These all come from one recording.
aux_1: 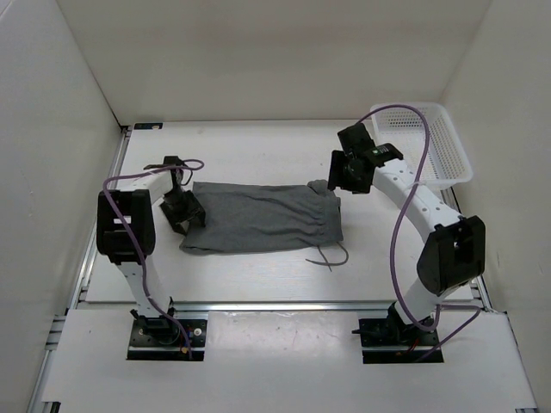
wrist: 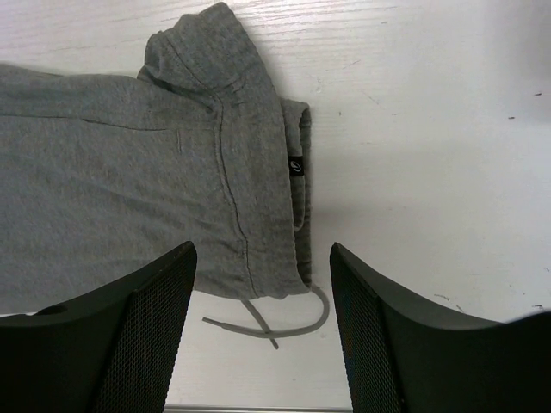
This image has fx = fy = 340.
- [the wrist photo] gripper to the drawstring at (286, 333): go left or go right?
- Right.
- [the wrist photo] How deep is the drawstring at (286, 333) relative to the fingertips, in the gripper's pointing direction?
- 38 mm.
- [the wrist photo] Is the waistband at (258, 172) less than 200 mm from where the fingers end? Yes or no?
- Yes.
